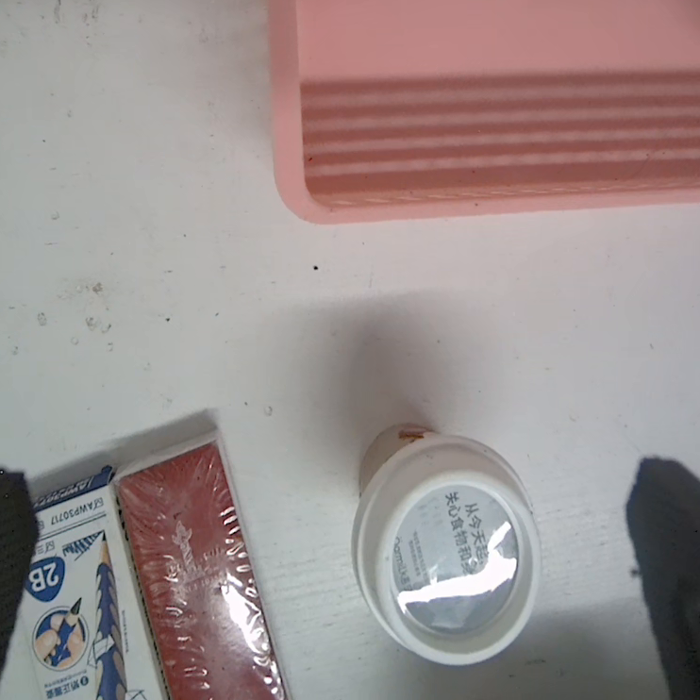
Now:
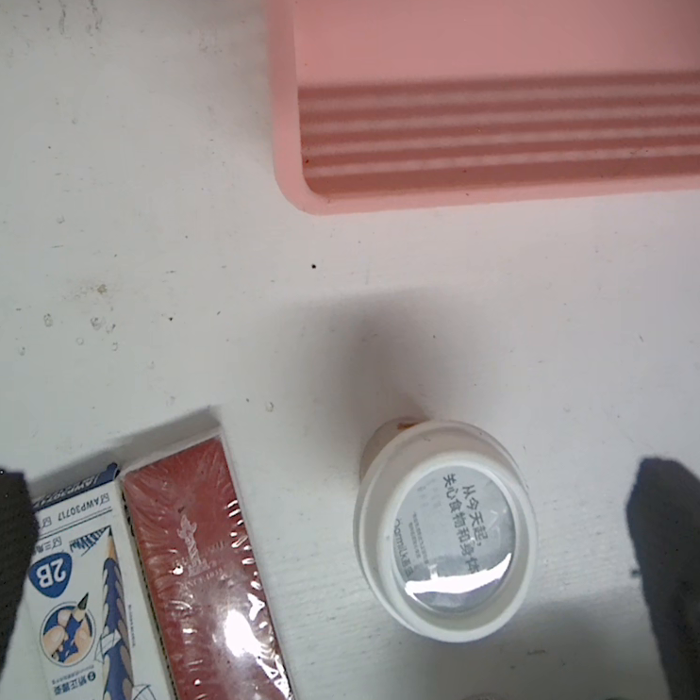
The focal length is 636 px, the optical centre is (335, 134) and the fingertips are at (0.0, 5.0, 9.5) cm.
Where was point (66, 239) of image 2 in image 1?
[61, 236]
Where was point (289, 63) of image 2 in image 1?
[291, 57]
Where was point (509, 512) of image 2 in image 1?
[513, 531]
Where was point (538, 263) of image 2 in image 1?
[547, 268]
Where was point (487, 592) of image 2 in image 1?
[488, 612]
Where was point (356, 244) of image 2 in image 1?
[359, 246]
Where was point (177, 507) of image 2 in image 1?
[173, 512]
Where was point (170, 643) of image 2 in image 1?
[164, 649]
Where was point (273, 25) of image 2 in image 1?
[275, 16]
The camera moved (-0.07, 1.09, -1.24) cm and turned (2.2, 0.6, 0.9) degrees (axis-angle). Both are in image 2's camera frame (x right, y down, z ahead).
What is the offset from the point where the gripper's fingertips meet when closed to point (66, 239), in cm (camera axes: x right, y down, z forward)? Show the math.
In image 1: (61, 236)
Lens distortion: small
Corrected for the turn = (61, 236) rotated by (-2.2, -0.6, -0.9) degrees = (53, 266)
Shift in y = 266 - 239 = 27 px
Pixels from centre = 266 - 134 = 132 px
Depth = (focal length × move down - pixels from centre × move ahead) / shift = (636 × 1.09 - 132 × (-1.24)) / 27 = (693.24 - (-163.68)) / 27 = 856.92 / 27 = 31.7 cm
Right of the camera ≈ -13.4 cm
Down from the camera ≈ 4.9 cm
From the fingertips = (right, down, depth) - fingertips = (-13.4, 4.9, 31.7) - (0.0, 5.0, 9.5) = (-13.4, -0.1, 22.2) cm
Between the fingers? no
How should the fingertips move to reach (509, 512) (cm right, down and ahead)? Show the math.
In image 1: (513, 531)
Lens distortion: small
Corrected for the turn = (513, 531) rotated by (-2.2, -0.6, -0.9) degrees = (517, 562)
Shift in y = 562 - 512 = 50 px
Pixels from centre = 562 - 134 = 428 px
Depth = (focal length × move down - pixels from centre × move ahead) / shift = (636 × 1.09 - 428 × (-1.24)) / 50 = (693.24 - (-530.72)) / 50 = 1223.96 / 50 = 24.5 cm
Right of the camera ≈ 6.7 cm
Down from the camera ≈ 13.7 cm
From the fingertips = (right, down, depth) - fingertips = (6.7, 13.7, 24.5) - (0.0, 5.0, 9.5) = (6.7, 8.7, 15.0) cm
Between the fingers? no
